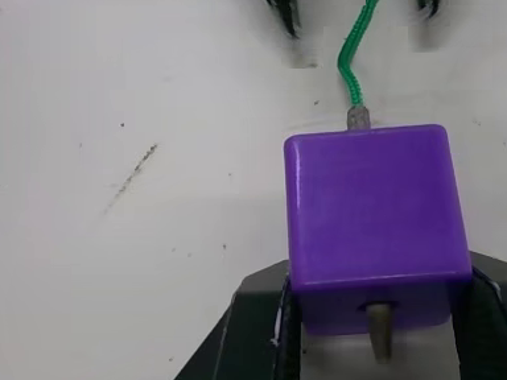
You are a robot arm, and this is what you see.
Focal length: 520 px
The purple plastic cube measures 0.028 m across.
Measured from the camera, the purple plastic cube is 0.082 m away.
